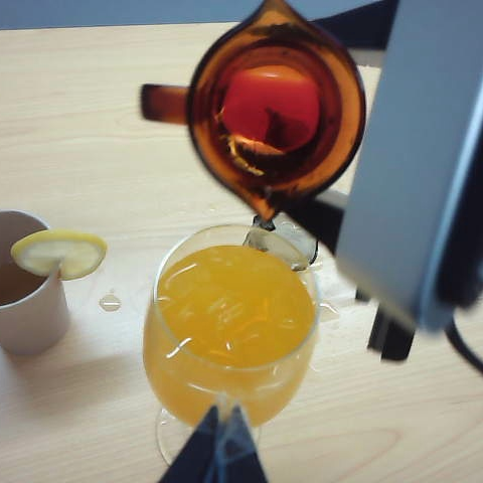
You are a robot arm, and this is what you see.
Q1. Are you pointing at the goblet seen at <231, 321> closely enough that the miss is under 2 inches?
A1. Yes.

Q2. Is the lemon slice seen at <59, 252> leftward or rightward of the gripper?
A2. Left.

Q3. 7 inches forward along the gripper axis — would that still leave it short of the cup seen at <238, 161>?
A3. No.

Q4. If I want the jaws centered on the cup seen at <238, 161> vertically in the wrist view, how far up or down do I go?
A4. 1 inch up.

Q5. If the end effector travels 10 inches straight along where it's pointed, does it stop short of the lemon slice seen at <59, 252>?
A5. No.

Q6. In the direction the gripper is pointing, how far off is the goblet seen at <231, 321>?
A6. About 3 inches.

